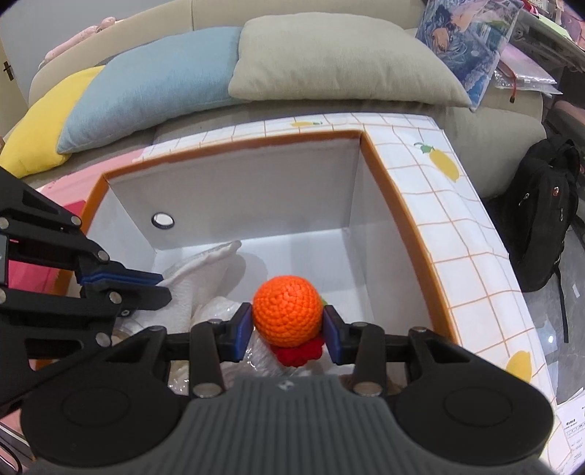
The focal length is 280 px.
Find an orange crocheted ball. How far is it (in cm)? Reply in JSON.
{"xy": [288, 310], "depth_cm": 12.7}
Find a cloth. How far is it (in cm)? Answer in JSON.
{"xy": [196, 274], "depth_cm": 17.6}
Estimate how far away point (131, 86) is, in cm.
39.7
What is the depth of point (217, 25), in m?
0.762
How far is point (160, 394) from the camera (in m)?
0.051
